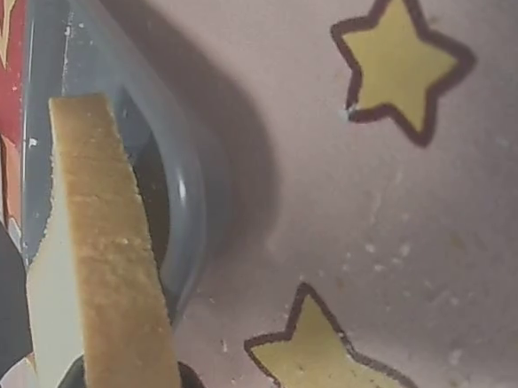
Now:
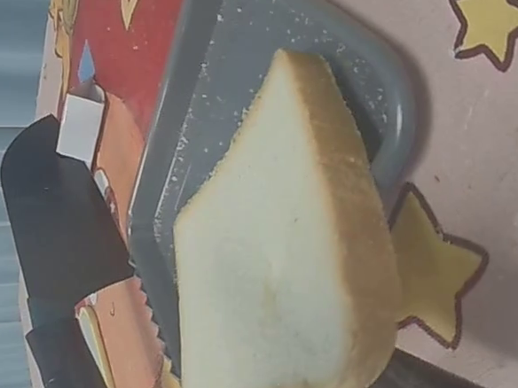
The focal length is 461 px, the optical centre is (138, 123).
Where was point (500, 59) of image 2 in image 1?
[417, 127]
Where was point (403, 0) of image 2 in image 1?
[268, 36]
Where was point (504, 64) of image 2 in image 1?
[422, 135]
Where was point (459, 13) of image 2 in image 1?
[349, 54]
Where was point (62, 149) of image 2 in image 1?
out of view
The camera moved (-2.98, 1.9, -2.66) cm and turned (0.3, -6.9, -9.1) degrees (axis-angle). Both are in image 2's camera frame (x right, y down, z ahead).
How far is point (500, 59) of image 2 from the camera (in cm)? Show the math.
Match in image 1: (417, 127)
Lens distortion: too large to triangulate
Estimated depth ~ 7.5 cm
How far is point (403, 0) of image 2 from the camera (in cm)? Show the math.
Match in image 1: (268, 36)
Lens distortion: too large to triangulate
Estimated depth ~ 9.6 cm
